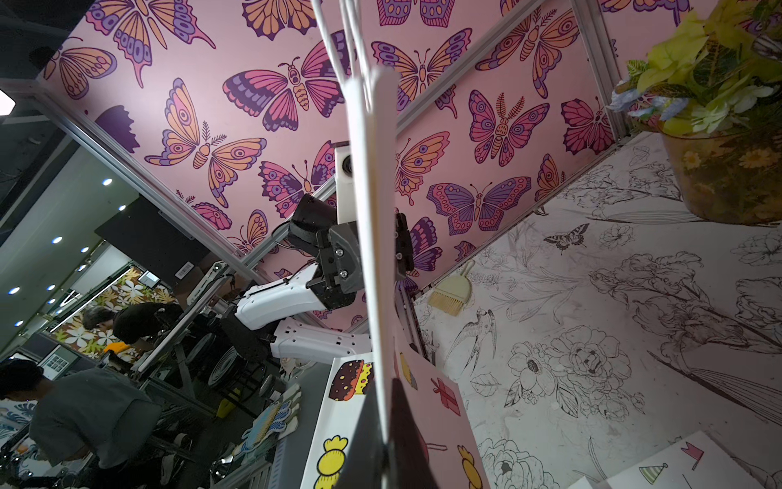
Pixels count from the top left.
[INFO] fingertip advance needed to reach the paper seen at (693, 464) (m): 0.109
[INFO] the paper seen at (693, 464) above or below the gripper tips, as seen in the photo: below
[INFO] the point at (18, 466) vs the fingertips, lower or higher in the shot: lower
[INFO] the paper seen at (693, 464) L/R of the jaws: right
